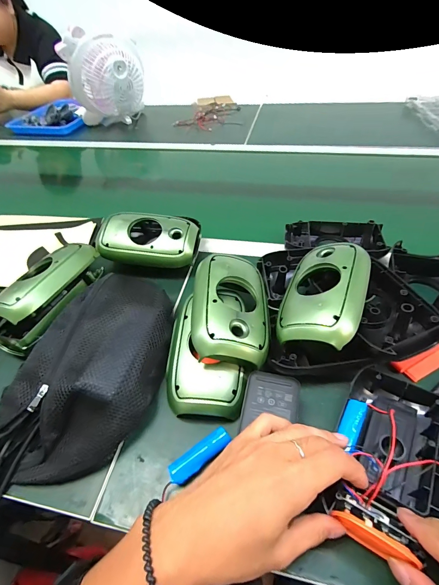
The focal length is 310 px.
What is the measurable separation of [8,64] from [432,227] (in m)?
1.80

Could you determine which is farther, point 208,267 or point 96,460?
point 208,267

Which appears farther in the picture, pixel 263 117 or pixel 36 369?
pixel 263 117

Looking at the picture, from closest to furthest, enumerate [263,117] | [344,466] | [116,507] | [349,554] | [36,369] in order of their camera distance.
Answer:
[344,466] < [349,554] < [116,507] < [36,369] < [263,117]

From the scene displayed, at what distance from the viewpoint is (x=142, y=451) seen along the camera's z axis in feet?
1.07

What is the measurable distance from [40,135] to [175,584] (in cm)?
127.7

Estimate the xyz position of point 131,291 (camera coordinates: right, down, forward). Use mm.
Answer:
(-117, -1, 414)

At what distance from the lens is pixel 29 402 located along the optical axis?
12.68 inches

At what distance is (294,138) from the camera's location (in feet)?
3.89

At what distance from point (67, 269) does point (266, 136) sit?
0.99m

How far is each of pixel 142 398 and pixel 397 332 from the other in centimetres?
28.8

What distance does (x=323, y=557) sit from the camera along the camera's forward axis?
258mm

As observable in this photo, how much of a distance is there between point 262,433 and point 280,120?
1.17 m

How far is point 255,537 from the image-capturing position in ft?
0.66

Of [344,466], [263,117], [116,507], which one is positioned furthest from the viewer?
[263,117]

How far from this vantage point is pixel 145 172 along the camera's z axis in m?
1.24

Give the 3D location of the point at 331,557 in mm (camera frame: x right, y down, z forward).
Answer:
(93, 220, 257)

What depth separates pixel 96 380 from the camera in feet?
1.07

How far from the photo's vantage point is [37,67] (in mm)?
1309

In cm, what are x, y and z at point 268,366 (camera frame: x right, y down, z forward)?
(5.9, 8.9, 37.2)

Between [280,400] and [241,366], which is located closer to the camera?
[280,400]

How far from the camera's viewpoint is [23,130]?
1.05m

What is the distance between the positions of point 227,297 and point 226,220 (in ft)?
3.89
